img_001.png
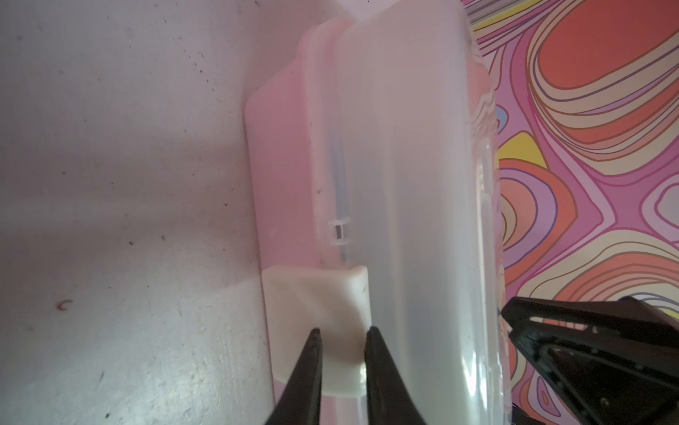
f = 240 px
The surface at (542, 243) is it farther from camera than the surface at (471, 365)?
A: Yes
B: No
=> A
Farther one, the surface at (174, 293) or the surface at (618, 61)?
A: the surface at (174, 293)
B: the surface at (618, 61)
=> B
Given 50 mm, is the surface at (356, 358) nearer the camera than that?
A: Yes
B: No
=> B
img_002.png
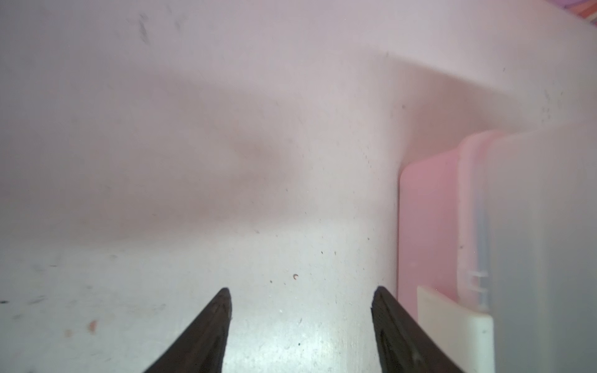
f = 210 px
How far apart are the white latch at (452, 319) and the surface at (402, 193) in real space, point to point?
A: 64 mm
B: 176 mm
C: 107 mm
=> C
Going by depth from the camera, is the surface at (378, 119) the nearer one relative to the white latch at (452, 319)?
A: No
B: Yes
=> A
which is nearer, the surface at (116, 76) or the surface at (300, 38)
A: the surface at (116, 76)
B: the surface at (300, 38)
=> A
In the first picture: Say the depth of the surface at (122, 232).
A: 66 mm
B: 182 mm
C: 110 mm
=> C
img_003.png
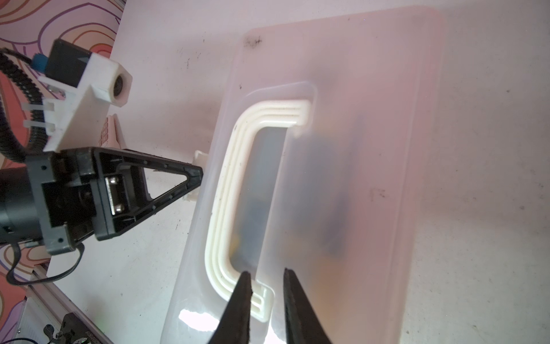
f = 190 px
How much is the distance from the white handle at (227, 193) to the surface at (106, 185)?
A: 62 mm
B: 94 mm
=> B
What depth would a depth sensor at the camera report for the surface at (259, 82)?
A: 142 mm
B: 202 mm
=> A
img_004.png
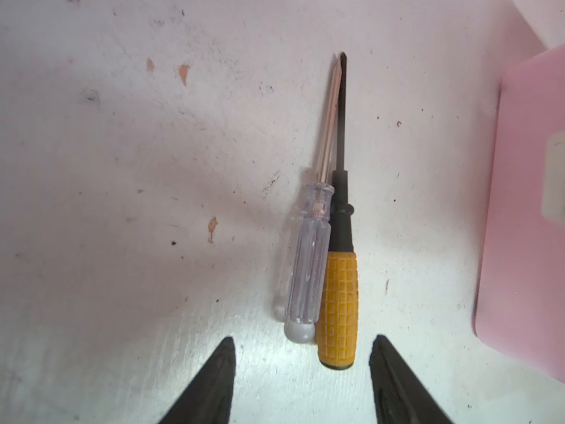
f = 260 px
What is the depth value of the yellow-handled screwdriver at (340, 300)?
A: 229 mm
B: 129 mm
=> B
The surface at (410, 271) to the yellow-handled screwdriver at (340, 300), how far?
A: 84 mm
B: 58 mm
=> A
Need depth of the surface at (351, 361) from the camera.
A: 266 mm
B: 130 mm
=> B
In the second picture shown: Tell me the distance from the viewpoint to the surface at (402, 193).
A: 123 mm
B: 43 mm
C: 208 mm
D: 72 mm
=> C
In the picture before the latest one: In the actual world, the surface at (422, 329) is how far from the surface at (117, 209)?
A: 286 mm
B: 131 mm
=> A
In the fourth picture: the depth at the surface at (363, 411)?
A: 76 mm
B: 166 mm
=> B
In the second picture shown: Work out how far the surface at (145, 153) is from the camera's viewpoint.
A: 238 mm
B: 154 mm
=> B
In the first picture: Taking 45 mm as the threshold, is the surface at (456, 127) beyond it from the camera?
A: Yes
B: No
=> A
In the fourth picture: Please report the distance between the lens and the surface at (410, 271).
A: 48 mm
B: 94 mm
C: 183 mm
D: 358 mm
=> C
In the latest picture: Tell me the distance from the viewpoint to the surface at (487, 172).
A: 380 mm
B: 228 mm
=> B
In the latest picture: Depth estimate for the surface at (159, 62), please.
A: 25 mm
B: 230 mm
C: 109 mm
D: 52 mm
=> C
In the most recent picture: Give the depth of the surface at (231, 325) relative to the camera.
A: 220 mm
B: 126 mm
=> B
